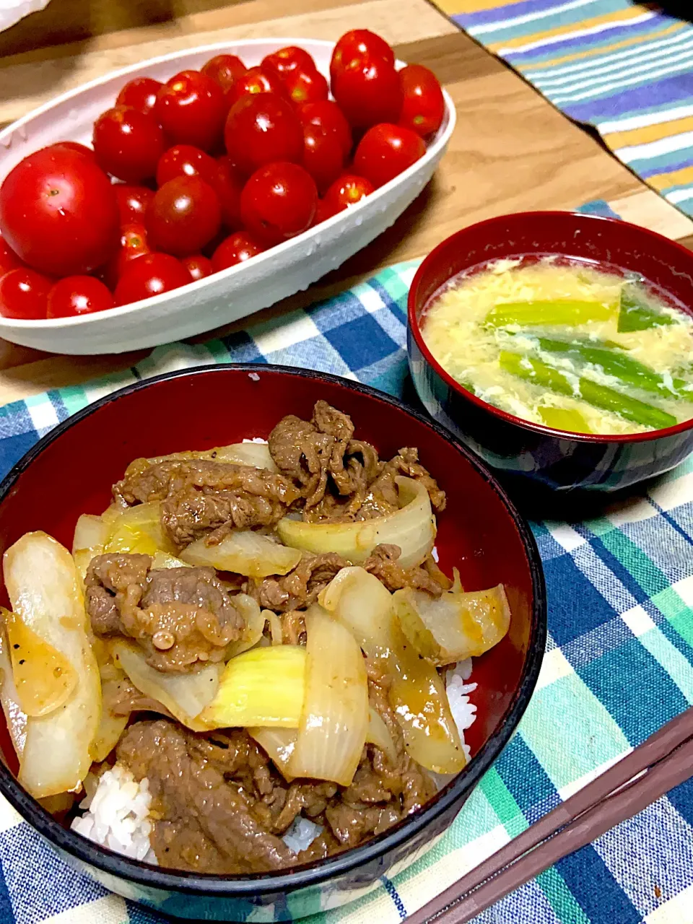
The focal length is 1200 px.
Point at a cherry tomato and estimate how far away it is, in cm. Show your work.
Location: (278, 201)
Edge pixels: (255, 236), (302, 167)
Apparent size = sqrt((302 - 255)**2 + (236 - 167)**2) = 83 px
Physical size ~ 2.9 cm
Depth = focal length * physical size / apparent size = 1200 * 2.9 / 83 = 41.9 cm
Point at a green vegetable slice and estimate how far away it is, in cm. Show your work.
Location: (585, 391)
Edge pixels: (498, 358), (673, 424)
Apparent size = sqrt((673 - 498)**2 + (424 - 358)**2) = 187 px
Physical size ~ 6.0 cm
Depth = focal length * physical size / apparent size = 1200 * 6.0 / 187 = 38.5 cm
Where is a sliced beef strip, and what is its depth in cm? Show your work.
Location: (208, 497)
Edge pixels: (114, 491), (294, 500)
Apparent size = sqrt((294 - 114)**2 + (500 - 491)**2) = 180 px
Physical size ~ 5.0 cm
Depth = focal length * physical size / apparent size = 1200 * 5.0 / 180 = 33.3 cm
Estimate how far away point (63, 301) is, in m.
0.401
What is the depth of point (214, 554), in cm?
31.8
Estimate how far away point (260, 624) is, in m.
0.307
